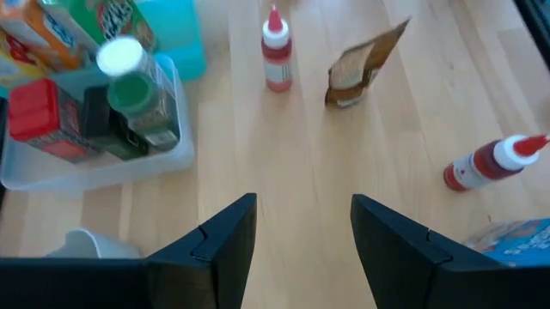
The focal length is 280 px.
In this photo, is the orange packet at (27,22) on the left or the right side of the gripper? left
Left or right in the image: which way should the red-capped jar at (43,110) be moved to line up with the gripper? right
Is the orange packet down or up from the red-capped jar as it appears in the image? up
